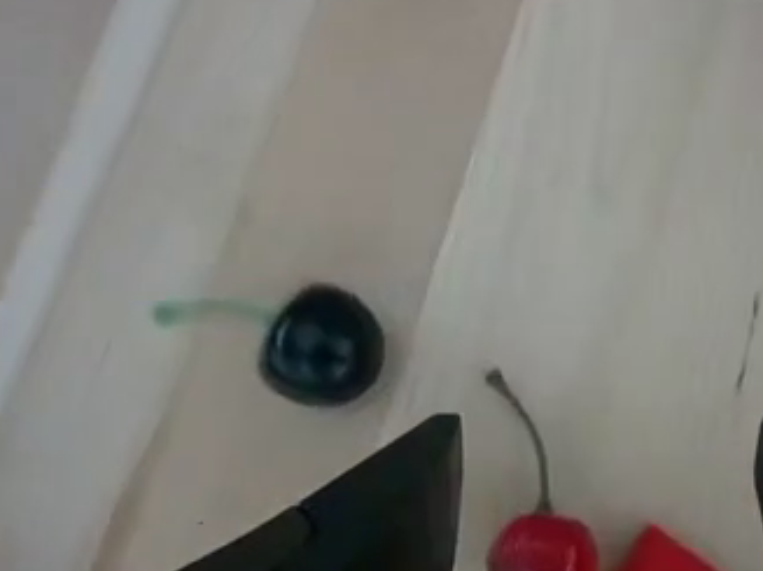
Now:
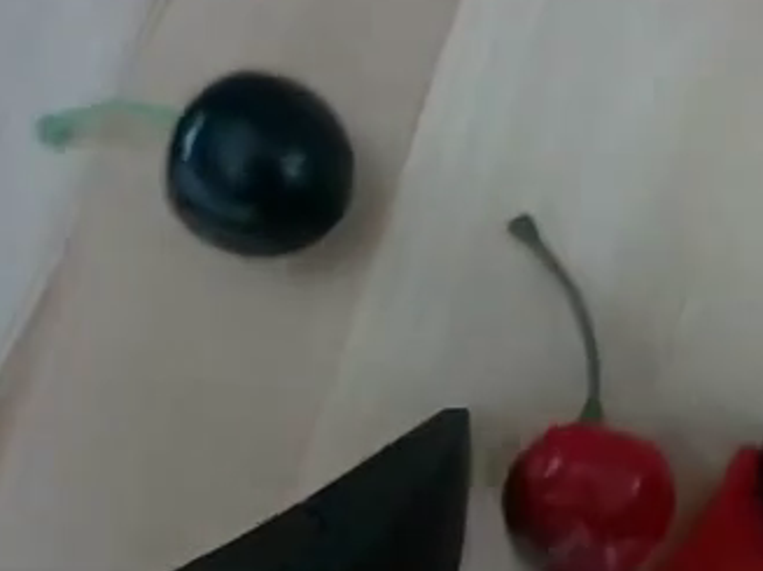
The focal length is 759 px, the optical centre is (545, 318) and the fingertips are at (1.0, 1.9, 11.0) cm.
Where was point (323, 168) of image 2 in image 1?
[363, 350]
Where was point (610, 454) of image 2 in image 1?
[556, 532]
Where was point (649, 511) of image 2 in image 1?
[582, 568]
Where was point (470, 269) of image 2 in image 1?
[459, 406]
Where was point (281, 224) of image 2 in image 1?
[334, 387]
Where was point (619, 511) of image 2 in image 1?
[562, 569]
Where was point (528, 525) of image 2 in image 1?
out of view
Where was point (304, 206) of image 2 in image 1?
[350, 374]
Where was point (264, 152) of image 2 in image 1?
[325, 340]
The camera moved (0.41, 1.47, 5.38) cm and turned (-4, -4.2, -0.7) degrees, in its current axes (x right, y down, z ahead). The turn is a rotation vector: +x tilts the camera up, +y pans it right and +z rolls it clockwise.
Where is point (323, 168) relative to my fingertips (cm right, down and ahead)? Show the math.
Same point in image 1: (363, 350)
Lens distortion: small
Corrected for the turn = (363, 350) rotated by (4, 4.2, 0.7) degrees = (421, 295)
Shift in y = 295 − 168 = 127 px
Pixels from centre = 295 − 318 = -23 px
Depth = (focal length × move down − pixels from centre × move ahead) ÷ shift = (759 × 1.47 − (-23) × 5.38) ÷ 127 = (1115.73 − (-123.74)) ÷ 127 = 1239.47 ÷ 127 = 9.8 cm
Right of the camera = (x − centre x) × depth ÷ focal length = (323 − 545) × 9.8 ÷ 759 = -2.9 cm
Down from the camera = (y − centre y) × depth ÷ focal length = (168 − 318) × 9.8 ÷ 759 = -1.9 cm
From the fingertips = (right, down, depth) − fingertips = (-2.9, -1.9, 9.8) − (1.0, 1.9, 11.0) = (-3.9, -3.8, -1.2) cm
Would closing now pinch that exact spot? no
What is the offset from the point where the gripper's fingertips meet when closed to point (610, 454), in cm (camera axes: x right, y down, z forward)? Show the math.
Same point in image 1: (556, 532)
Lens distortion: small, but the parallax is too slight for a reliable depth
Depth by eye ≈ 9.3 cm
Right of the camera = (x − centre x) × depth ÷ focal length = (610 − 545) × 9.3 ÷ 759 = 0.8 cm
Down from the camera = (y − centre y) × depth ÷ focal length = (454 − 318) × 9.3 ÷ 759 = 1.7 cm
From the fingertips = (right, down, depth) − fingertips = (0.8, 1.7, 9.3) − (1.0, 1.9, 11.0) = (-0.2, -0.2, -1.7) cm
Would closing now pinch that exact spot? yes
